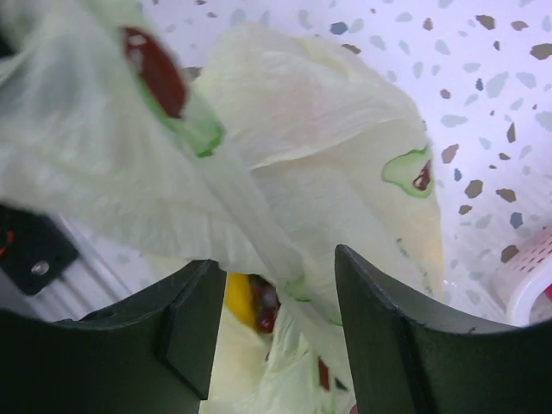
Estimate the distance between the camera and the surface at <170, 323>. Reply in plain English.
It's 76 millimeters away.

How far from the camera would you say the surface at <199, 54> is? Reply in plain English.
Its depth is about 324 millimeters.

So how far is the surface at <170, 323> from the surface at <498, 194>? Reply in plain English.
Straight line: 334 millimeters.

